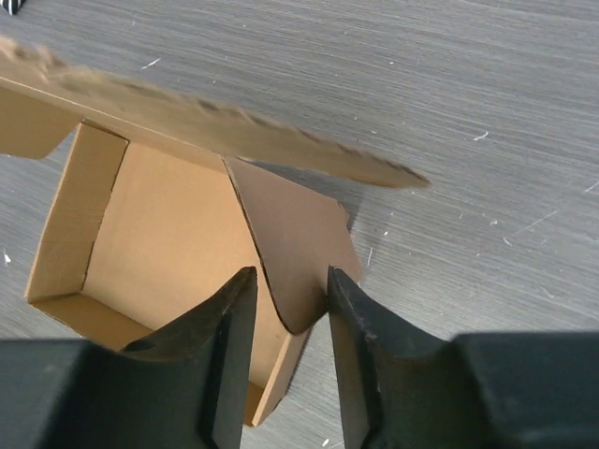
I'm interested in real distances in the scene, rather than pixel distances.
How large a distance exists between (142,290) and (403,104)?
0.316m

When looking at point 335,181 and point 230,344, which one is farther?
point 335,181

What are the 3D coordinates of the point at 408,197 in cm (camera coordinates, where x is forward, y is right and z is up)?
(31.8, 9.9, 2.7)

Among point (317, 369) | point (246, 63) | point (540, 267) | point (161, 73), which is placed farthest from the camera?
point (161, 73)

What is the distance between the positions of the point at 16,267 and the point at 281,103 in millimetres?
372

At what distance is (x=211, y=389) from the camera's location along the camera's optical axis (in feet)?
0.245

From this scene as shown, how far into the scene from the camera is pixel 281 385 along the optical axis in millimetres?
308

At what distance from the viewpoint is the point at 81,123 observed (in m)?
0.341

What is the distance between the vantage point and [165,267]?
378 millimetres

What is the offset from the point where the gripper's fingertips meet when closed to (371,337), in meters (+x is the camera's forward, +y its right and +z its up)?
(-0.072, 0.018, -0.005)

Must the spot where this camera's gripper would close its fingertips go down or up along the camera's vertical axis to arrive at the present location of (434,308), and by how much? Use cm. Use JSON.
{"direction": "down", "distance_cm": 4.9}

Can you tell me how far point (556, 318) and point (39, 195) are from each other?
53.9cm

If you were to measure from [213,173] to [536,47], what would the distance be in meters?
0.301

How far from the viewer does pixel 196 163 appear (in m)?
0.365

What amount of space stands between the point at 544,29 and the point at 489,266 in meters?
0.197

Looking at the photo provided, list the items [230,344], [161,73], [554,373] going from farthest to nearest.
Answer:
[161,73], [230,344], [554,373]

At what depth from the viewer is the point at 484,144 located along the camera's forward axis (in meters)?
0.303

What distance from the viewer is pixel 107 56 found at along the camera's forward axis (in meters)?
0.415

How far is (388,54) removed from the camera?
0.329 m

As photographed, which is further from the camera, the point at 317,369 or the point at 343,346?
the point at 317,369

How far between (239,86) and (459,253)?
0.854 feet

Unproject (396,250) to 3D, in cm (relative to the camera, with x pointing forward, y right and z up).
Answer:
(31.8, 8.8, -1.8)

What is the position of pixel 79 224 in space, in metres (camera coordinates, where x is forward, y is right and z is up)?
(0.378, -0.223, 0.004)

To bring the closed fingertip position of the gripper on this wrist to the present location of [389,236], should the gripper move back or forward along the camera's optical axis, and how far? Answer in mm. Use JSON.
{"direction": "forward", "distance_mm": 171}

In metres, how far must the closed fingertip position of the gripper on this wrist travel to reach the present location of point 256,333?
0.213

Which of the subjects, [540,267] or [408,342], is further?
[540,267]

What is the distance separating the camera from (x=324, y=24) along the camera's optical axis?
0.347 m
